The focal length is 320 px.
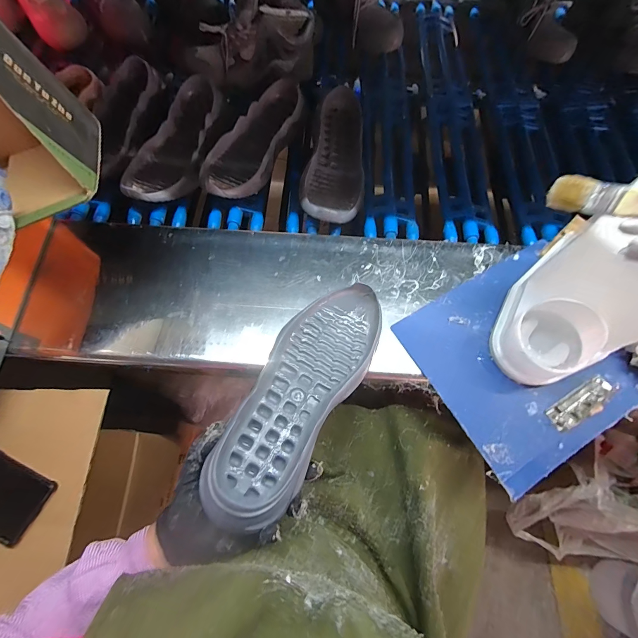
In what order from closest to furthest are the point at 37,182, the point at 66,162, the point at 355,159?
the point at 66,162 < the point at 37,182 < the point at 355,159

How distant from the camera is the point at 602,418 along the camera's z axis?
0.412 metres

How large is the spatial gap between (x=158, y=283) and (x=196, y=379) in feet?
1.752

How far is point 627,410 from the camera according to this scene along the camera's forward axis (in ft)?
1.366

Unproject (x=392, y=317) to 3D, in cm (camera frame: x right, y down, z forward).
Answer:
(10.8, -0.3, 47.6)

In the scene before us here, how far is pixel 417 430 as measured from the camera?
0.485 meters

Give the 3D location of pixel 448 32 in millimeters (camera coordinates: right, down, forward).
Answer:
(330, -731, 827)

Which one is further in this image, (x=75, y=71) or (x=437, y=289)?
(x=75, y=71)

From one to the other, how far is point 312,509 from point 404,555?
0.141m

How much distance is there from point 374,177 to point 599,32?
677 mm

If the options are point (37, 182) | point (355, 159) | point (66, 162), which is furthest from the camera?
point (355, 159)

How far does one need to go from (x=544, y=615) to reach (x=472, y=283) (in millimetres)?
1018

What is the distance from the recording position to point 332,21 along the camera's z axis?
30.63 inches

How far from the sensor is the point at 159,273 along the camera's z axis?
509 mm

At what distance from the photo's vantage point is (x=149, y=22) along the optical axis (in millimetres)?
817

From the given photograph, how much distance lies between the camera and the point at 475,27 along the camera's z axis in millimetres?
841

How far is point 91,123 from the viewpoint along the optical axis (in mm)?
387

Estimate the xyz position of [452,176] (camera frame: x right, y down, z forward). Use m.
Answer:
(0.264, -0.282, 0.644)

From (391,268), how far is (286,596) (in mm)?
418

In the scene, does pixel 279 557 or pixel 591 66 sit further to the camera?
pixel 591 66

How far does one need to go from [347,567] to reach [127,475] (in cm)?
46.3

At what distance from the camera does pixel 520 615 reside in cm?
88.6

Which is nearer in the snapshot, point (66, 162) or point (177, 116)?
point (66, 162)
